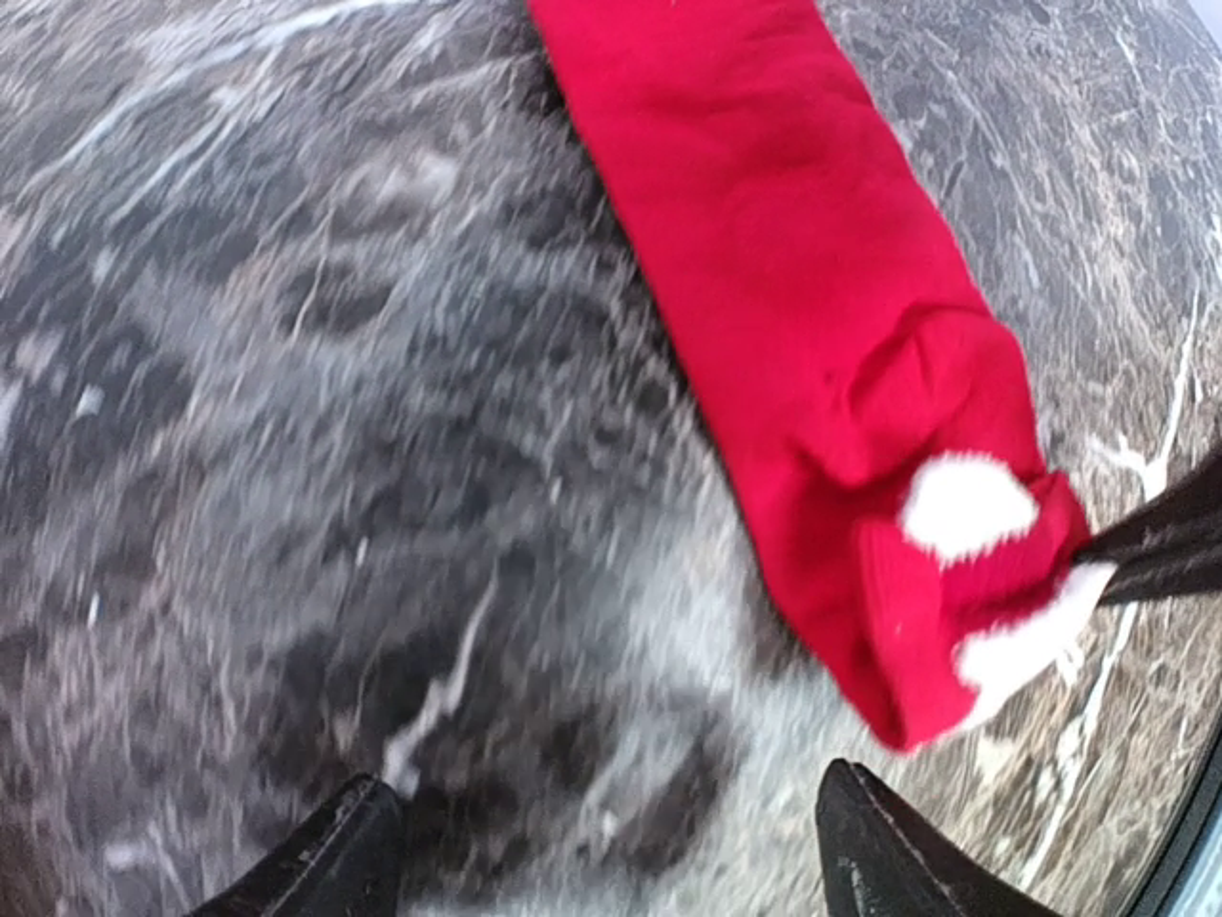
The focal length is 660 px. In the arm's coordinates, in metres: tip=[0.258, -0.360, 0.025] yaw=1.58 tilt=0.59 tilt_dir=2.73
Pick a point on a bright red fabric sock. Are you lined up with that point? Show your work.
Bright red fabric sock: at (860, 381)
Going straight down, the gripper lands at: (585, 772)
Offset right in the image ≈ 0.048 m
Offset up in the image ≈ 0.068 m
Image right, in the arm's axes = (cos(yaw), sin(yaw)) = (cos(1.58), sin(1.58)) = (-0.009, 1.000)
Image up, in the arm's axes = (-sin(yaw), cos(yaw)) = (-1.000, -0.009)
Move = offset right × image right + offset up × image up = 0.048 × (-0.009, 1.000) + 0.068 × (-1.000, -0.009) = (-0.068, 0.047) m
Goal = tip + move = (0.258, -0.360) + (-0.068, 0.047) = (0.190, -0.313) m
Distance to move = √((-0.068)² + 0.047²) = 0.083 m
Lined up (within 0.02 m)? 0.083 ≥ 0.02, so no
